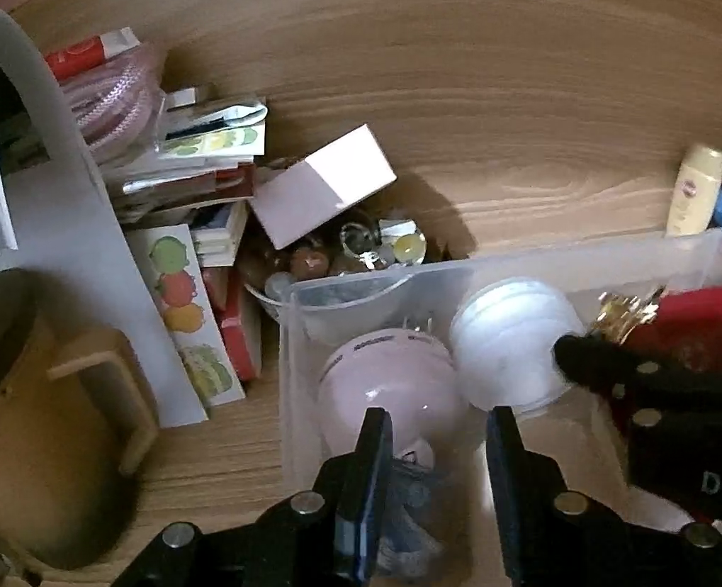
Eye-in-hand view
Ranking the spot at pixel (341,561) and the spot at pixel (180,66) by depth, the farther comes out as the spot at pixel (180,66).
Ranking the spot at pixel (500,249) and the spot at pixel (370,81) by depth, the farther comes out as the spot at pixel (500,249).
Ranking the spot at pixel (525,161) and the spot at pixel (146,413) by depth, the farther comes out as the spot at pixel (525,161).
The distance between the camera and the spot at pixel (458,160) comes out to 0.29 metres.
